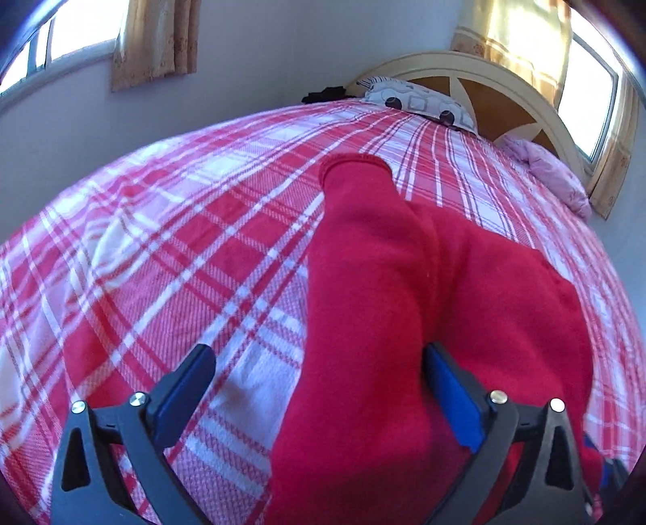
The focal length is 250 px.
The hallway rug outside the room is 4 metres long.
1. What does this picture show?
A pair of dark grippers reaches over a bed, where a red garment is laid out in a room with curtained windows.
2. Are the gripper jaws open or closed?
They are open.
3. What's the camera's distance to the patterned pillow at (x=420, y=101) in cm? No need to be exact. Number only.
72
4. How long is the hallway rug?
The hallway rug is 4 metres long.
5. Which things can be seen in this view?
Bed, bedspread, garment, pillows, headboard, curtains, windows, grippers
